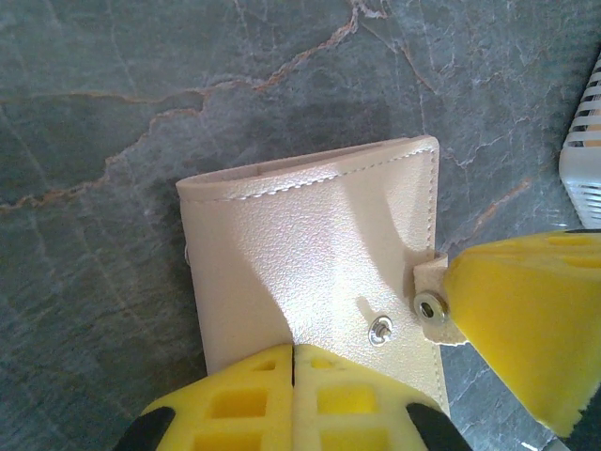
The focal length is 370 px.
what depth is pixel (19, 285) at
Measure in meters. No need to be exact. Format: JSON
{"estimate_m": 0.07}
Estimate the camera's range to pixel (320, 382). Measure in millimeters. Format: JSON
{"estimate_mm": 70}
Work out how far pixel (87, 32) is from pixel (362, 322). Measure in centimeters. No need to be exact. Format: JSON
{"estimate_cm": 9}
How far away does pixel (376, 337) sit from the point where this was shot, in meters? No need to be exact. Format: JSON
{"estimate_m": 0.10}
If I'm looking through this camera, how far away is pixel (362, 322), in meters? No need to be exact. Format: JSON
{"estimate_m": 0.10}
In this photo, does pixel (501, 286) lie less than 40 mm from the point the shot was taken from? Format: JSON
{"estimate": false}
